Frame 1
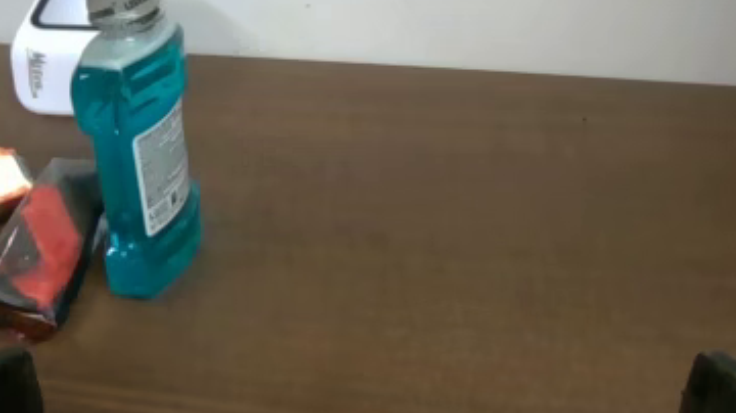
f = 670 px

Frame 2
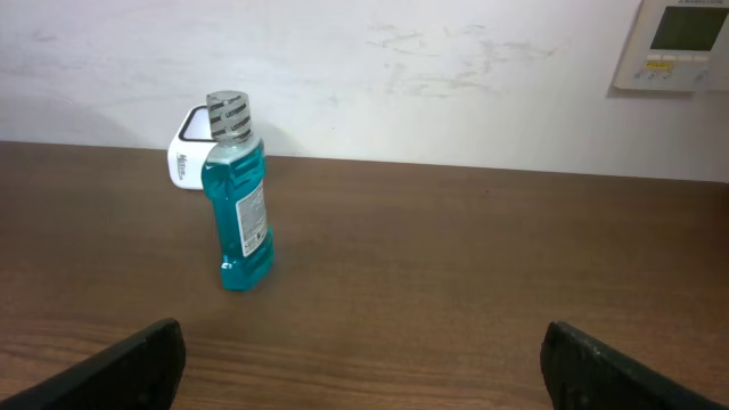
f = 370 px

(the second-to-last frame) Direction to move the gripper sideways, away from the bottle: right.
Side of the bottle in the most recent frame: left.
